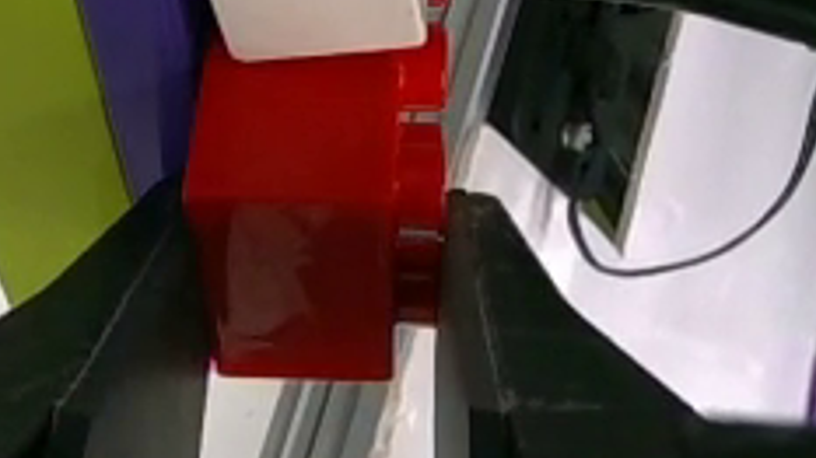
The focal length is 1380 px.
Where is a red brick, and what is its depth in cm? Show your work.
Pixel: (306, 152)
Endpoints: (187, 202), (443, 202)
Size in pixels = 443 - 187 = 256 px
Physical size ≈ 2.4 cm
Depth = focal length × physical size / size in pixels = 1380 × 2.4 / 256 = 12.9 cm
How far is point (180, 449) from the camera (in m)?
0.13
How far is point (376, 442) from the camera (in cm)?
39.8
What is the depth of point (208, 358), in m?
0.15
